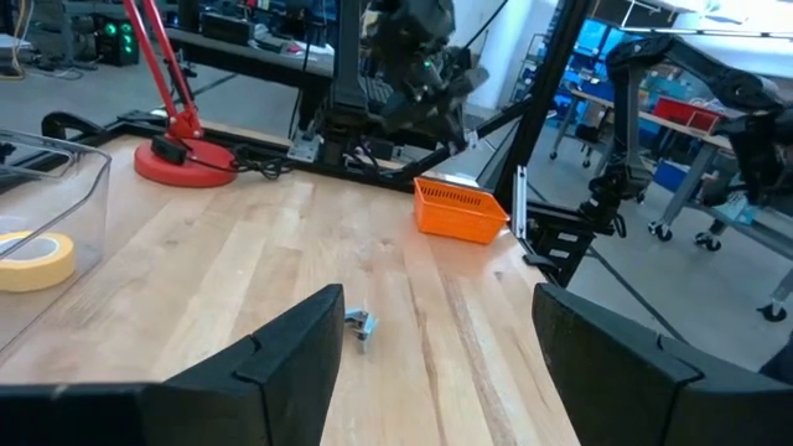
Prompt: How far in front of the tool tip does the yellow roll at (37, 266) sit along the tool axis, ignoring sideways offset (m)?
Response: 0.213 m

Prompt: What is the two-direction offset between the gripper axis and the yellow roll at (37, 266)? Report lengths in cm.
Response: 32.4 cm to the left; 9.4 cm down

